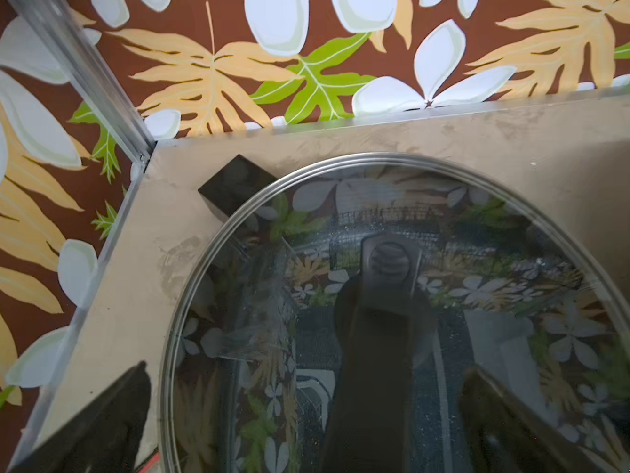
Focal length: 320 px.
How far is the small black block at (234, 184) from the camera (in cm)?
36.6
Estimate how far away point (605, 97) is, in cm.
42.7
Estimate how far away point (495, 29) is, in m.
0.41
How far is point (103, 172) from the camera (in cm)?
47.4
